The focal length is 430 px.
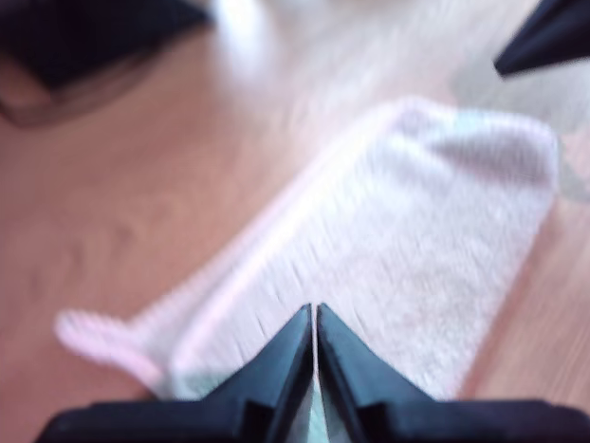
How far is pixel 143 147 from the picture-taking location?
1.072 feet

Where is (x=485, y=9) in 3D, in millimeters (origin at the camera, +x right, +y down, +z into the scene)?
(199, -221, 450)

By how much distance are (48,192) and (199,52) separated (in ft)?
0.629

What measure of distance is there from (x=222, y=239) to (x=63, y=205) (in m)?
0.113

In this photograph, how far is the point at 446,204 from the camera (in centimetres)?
28.9

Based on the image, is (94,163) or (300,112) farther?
(300,112)

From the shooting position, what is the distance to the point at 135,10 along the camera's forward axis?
43.6 centimetres

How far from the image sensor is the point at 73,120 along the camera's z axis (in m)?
0.346

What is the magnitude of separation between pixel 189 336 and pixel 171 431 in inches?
7.32

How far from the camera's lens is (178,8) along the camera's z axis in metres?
0.441

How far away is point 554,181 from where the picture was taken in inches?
11.91

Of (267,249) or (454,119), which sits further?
(454,119)

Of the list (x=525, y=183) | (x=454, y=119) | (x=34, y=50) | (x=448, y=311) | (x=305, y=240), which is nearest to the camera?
(x=448, y=311)

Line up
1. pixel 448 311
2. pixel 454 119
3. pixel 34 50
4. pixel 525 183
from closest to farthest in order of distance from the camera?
pixel 448 311 < pixel 525 183 < pixel 454 119 < pixel 34 50

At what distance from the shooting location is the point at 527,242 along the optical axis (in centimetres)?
27.0

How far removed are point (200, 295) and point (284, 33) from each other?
29.3 cm

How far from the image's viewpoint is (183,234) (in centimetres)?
27.6

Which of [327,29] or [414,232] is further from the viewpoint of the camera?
[327,29]

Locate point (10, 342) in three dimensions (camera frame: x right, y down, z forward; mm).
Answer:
(-151, 65, 231)

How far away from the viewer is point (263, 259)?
26.2cm

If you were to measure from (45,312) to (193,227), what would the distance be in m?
0.095

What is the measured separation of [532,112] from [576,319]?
184 mm

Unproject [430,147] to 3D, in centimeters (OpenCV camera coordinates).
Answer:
(10.3, -5.6, 32.5)
